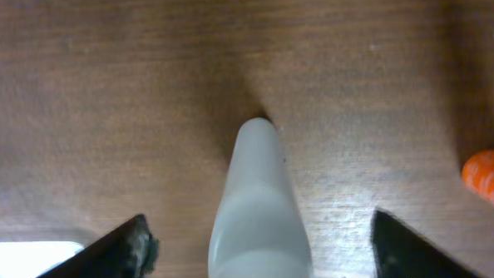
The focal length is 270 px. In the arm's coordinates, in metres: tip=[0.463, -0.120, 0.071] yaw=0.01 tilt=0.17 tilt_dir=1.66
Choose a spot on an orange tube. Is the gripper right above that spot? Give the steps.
Orange tube: pixel (491, 168)
Going straight down, the gripper lands at: (251, 153)
Error right in the picture ≈ 0.138 m
Error up in the picture ≈ -0.001 m
Picture right, in the arm's axes = (cos(yaw), sin(yaw)) = (cos(0.01), sin(0.01)) = (1.000, 0.010)
Picture up, in the arm's axes = (-sin(yaw), cos(yaw)) = (-0.010, 1.000)
Move = error right · picture right + error up · picture up = 0.138 · (1.000, 0.010) + (-0.001) · (-0.010, 1.000) = (0.138, 0.000) m
Goal = tip + move = (0.463, -0.120) + (0.138, 0.000) = (0.601, -0.120) m
Distance to move = √(0.138² + 0.000²) = 0.138 m
Lined up (within 0.02 m)? 0.138 ≥ 0.02, so no
